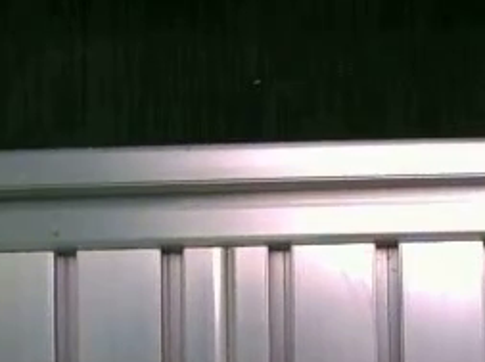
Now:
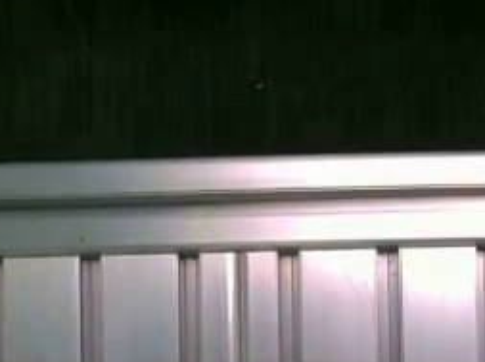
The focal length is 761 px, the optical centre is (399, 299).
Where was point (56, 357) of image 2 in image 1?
[29, 360]
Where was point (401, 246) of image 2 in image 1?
[402, 240]
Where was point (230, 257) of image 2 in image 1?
[217, 253]
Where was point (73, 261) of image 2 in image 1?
[47, 257]
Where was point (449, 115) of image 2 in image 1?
[450, 112]
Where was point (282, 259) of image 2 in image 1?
[273, 255]
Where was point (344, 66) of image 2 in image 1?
[343, 61]
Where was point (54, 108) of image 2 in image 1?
[48, 105]
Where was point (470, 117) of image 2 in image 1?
[472, 114]
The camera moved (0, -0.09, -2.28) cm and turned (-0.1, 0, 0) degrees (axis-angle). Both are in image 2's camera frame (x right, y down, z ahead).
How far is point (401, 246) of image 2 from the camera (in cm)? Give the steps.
Match in image 1: (402, 240)
Lens distortion: small
Corrected for the turn = (402, 240) rotated by (0.1, 0, 0) degrees = (402, 239)
Disparity in y = 239 - 246 = -7 px, too small to triangulate
Estimated depth: about 30.2 cm
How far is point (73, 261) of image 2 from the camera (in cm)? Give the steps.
Match in image 1: (47, 257)
Lens distortion: small
Corrected for the turn = (47, 257) rotated by (0.1, 0, 0) degrees = (47, 256)
Disparity in x = 47 - 73 = -26 px
Pixels from centre = 47 - 399 = -352 px
Depth = (focal length * move right - pixels from centre * move ahead) / disparity = (761 * 0 - (-352) * (-2.28)) / (-26) = (0 - 802.56) / (-26) = -802.56 / (-26) = 30.9 cm
